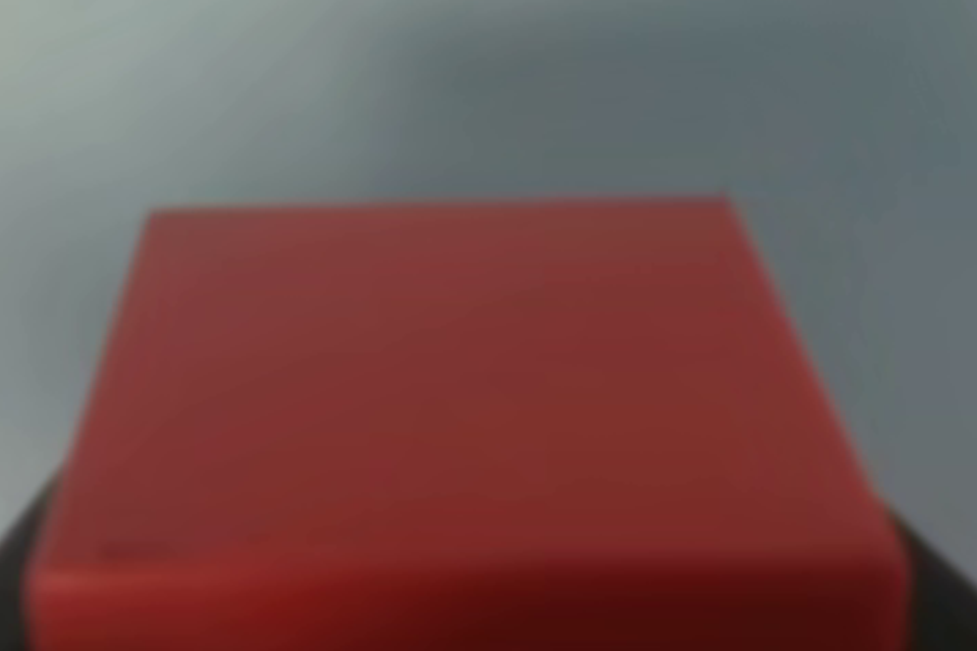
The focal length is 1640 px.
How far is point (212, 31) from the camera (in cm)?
16.4
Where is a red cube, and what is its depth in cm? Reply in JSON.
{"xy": [439, 480], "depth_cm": 9.3}
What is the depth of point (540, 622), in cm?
8.7
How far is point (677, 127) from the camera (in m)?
0.17
